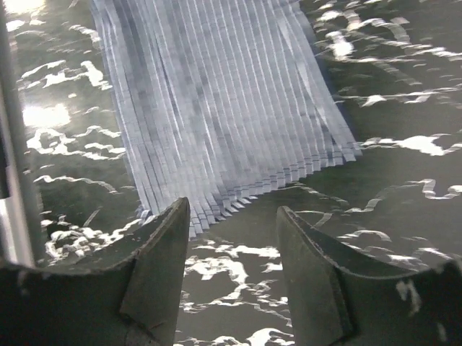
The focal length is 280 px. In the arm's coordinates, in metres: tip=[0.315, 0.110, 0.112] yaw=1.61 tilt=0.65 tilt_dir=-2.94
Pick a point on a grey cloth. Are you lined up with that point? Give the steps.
Grey cloth: at (229, 117)
Spot straight below the gripper: (245, 171)
Gap right in the picture ≈ -0.013 m
Gap up in the picture ≈ 0.048 m
Picture right, in the arm's axes = (cos(yaw), sin(yaw)) = (cos(1.61), sin(1.61)) = (-0.039, 0.999)
Picture up, in the arm's axes = (-sin(yaw), cos(yaw)) = (-0.999, -0.039)
Move = gap right × picture right + gap up × picture up = -0.013 × (-0.039, 0.999) + 0.048 × (-0.999, -0.039) = (-0.047, -0.015) m
New position = tip + move = (0.315, 0.110) + (-0.047, -0.015) = (0.268, 0.095) m
Distance to move = √((-0.047)² + (-0.015)²) = 0.049 m
Lined up (within 0.02 m)? 0.049 ≥ 0.02, so no
